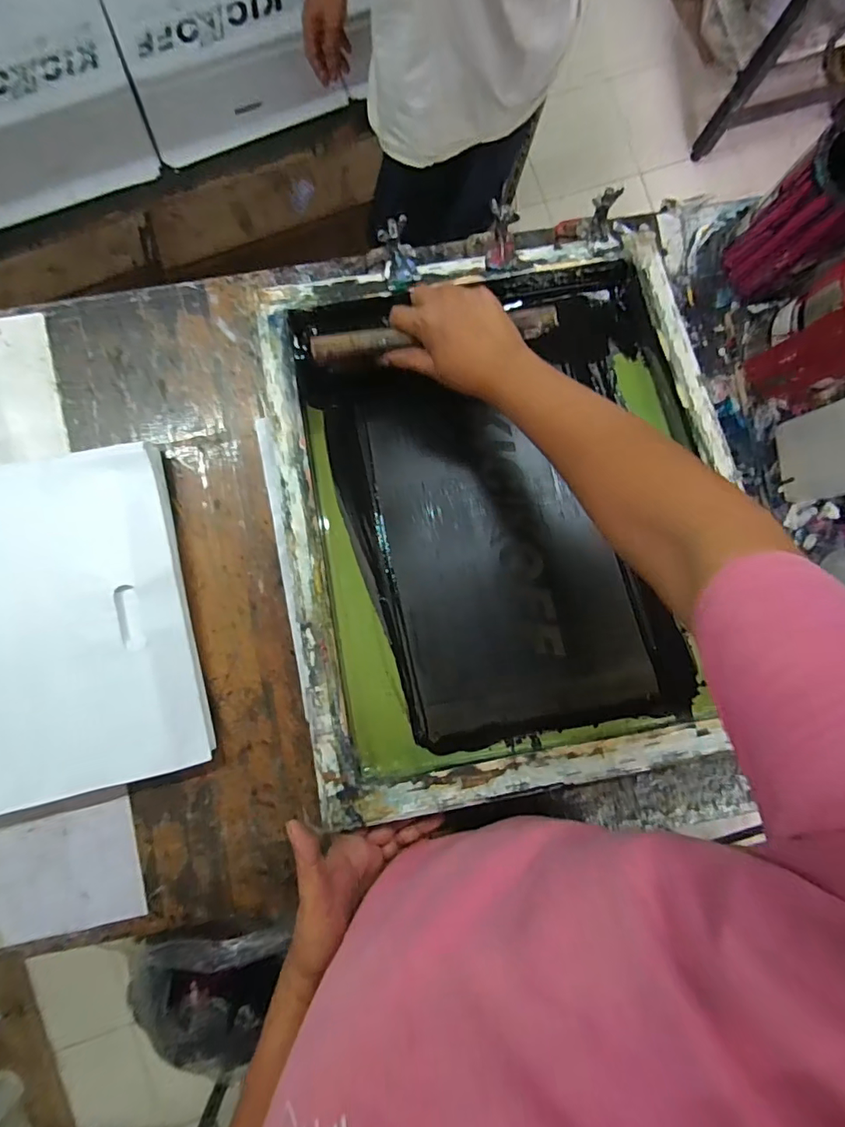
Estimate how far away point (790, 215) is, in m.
0.496
